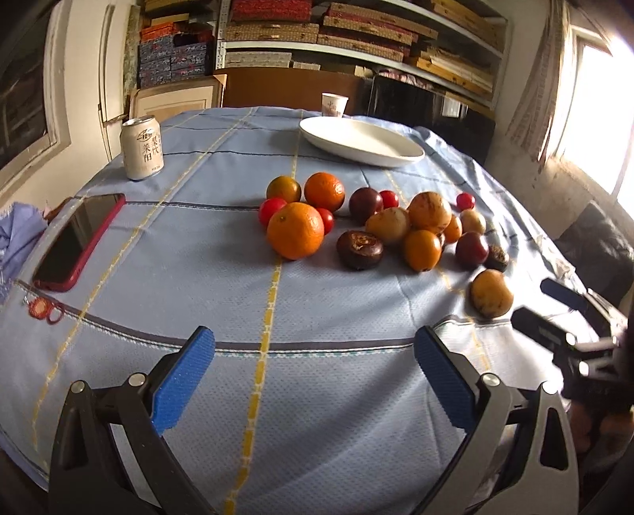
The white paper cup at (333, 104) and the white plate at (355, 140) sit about 16.9 centimeters from each other.
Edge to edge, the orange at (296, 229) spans 4.6 centimeters.
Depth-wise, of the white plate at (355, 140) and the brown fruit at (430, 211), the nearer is the brown fruit.
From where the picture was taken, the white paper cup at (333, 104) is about 55.5 centimeters away.
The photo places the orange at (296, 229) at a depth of 18.5 centimeters.
